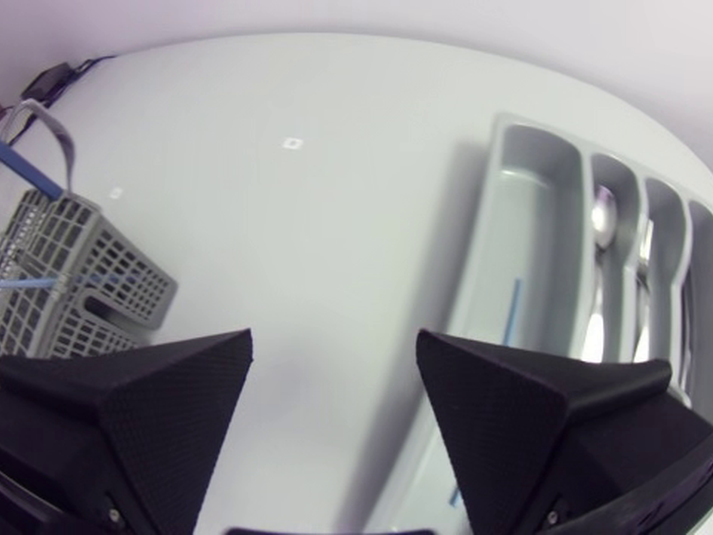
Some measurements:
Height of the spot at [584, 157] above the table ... 58 millimetres
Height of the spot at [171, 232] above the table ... 0 millimetres
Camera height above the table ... 243 millimetres
